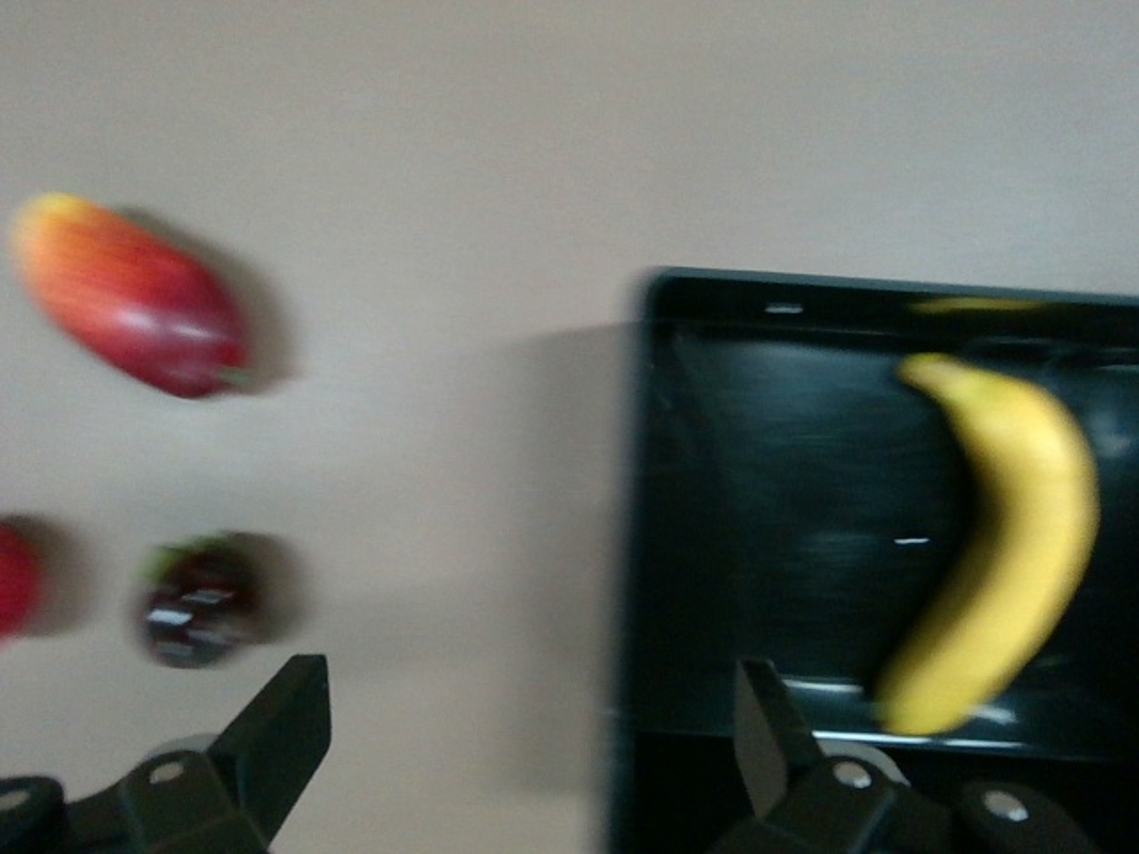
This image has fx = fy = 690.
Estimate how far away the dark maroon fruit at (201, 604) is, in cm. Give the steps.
Actual span ~ 6.0 cm
Edge pixels: (201, 541), (201, 666)
Span in the image = 666 - 541 = 125 px
Distance from the camera = focal length * actual span / span in the image = 690 * 6.0 / 125 = 33.1 cm
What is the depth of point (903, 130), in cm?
34.0
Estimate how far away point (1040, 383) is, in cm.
35.1
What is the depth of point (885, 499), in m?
0.36
